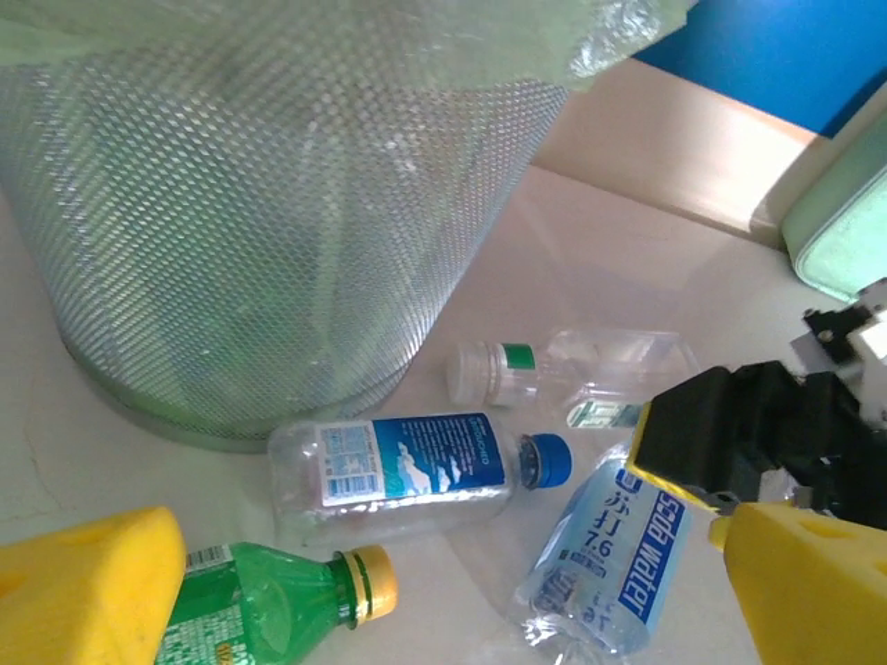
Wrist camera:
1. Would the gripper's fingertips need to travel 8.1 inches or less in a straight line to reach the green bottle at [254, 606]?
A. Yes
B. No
A.
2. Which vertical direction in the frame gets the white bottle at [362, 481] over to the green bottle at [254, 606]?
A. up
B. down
B.
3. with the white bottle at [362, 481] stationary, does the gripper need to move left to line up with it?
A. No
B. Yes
B.
